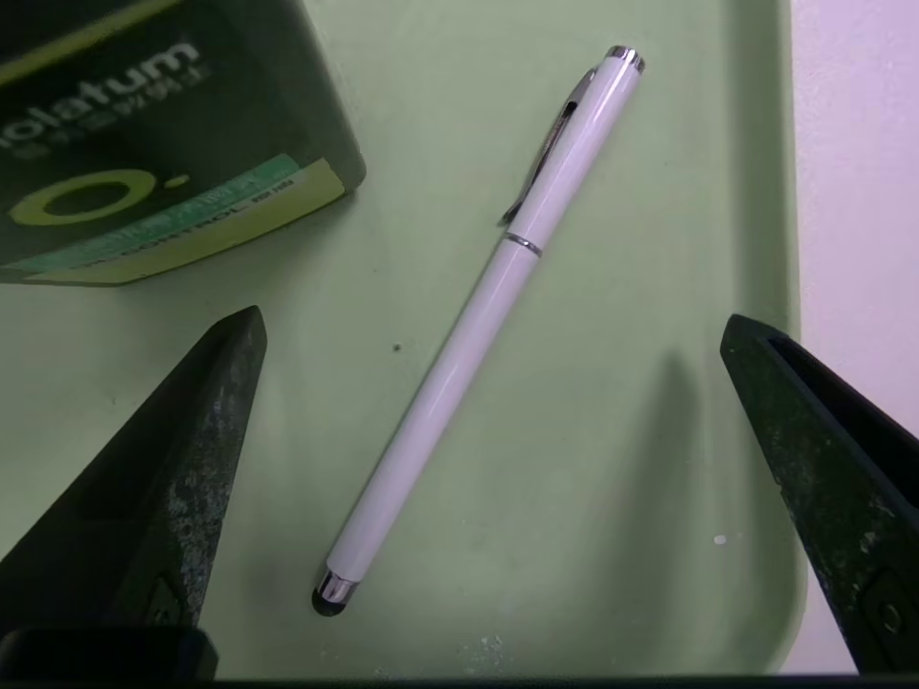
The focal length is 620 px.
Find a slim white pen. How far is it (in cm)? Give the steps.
Pixel: (470, 355)
Edge pixels: (316, 608), (626, 47)
Size in pixels = √((626 - 316)² + (608 - 47)²) = 641 px
Physical size ≈ 14.2 cm
Distance = focal length · physical size / size in pixels = 620 · 14.2 / 641 = 13.7 cm
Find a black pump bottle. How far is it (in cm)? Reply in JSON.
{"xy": [79, 143], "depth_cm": 6.0}
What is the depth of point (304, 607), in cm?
14.3
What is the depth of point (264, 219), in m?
0.120
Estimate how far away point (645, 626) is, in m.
0.145
